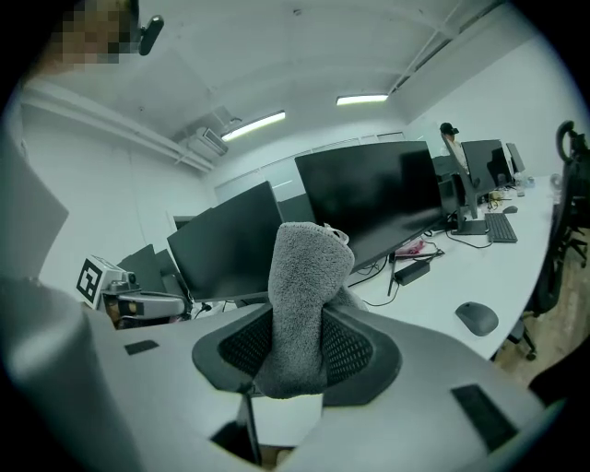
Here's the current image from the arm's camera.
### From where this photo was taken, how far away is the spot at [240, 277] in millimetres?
It's about 423 mm away.

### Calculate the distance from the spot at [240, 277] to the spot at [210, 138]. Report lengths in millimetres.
They're about 2945 mm apart.

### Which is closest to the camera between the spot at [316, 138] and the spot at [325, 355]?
Closer: the spot at [325, 355]

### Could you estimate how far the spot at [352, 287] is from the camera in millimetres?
478 mm or so.

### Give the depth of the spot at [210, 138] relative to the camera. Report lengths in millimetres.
Maybe 2084 mm.

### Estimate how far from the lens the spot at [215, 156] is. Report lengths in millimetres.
That's 2697 mm.

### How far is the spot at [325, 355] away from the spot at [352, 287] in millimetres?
Just about 442 mm.

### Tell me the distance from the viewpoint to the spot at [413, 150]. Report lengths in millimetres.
Approximately 398 mm.

